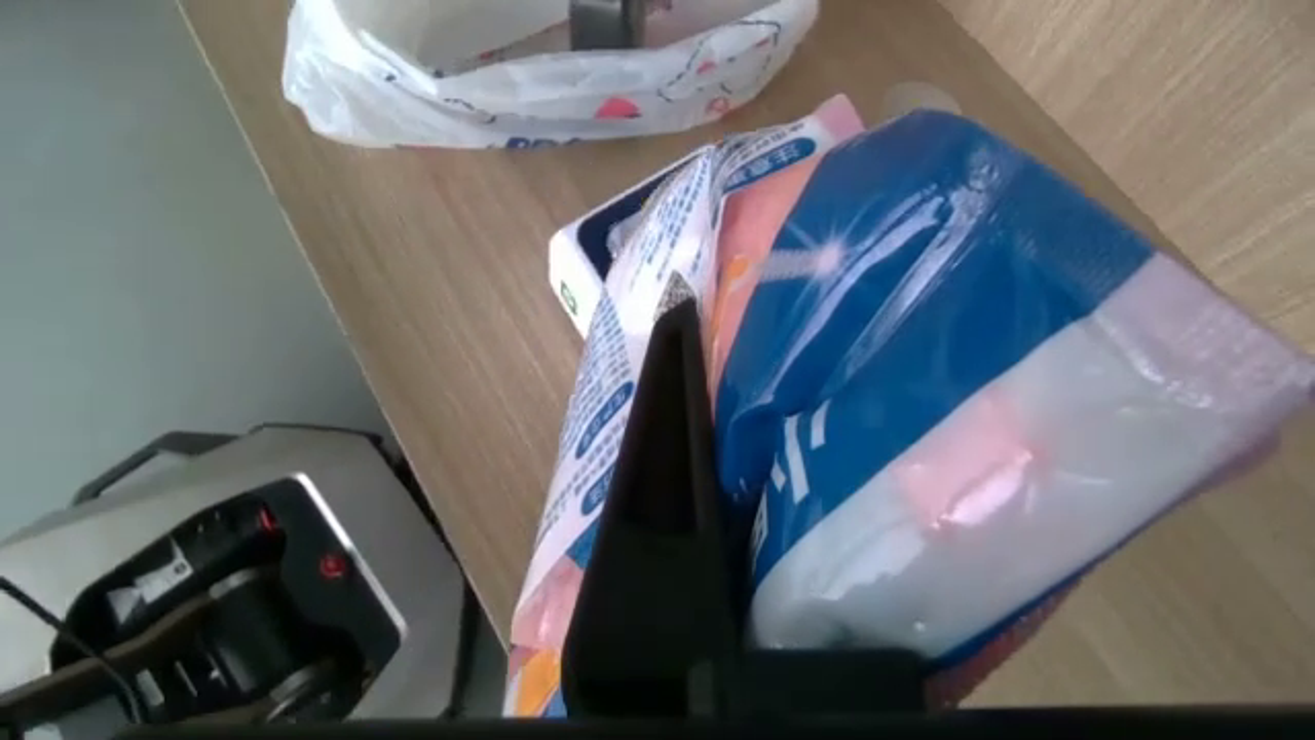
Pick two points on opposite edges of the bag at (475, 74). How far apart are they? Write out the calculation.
True size ≈ 29.1 cm
Endpoints: (284, 74), (773, 74)
Size in pixels = 773 − 284 = 489 px
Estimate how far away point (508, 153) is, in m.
0.416
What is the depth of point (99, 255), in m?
1.150
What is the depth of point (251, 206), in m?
1.199
